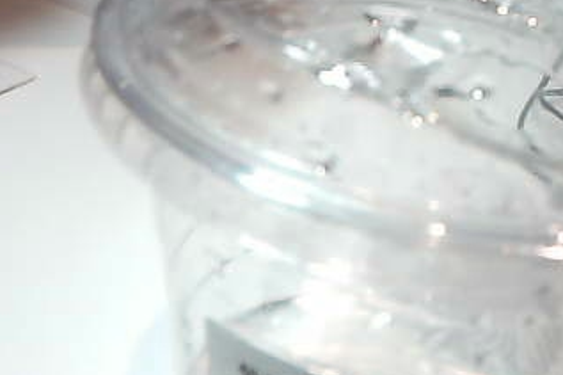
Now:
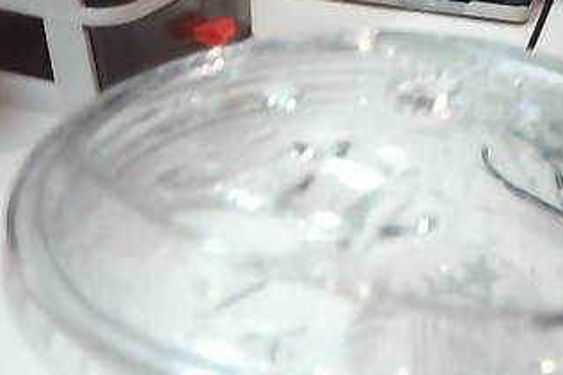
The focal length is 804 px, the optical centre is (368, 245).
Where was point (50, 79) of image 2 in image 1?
out of view
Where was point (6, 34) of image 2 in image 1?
out of view
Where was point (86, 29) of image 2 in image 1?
out of view
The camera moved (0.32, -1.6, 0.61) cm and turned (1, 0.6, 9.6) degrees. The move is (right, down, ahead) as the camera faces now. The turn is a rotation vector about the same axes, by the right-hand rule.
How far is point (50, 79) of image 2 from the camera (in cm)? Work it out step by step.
Same point in image 1: out of view, so can't triangulate
Depth by eye ≈ 37.5 cm
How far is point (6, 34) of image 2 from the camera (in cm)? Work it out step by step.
Same point in image 1: out of view, so can't triangulate
Depth by eye ≈ 37.2 cm
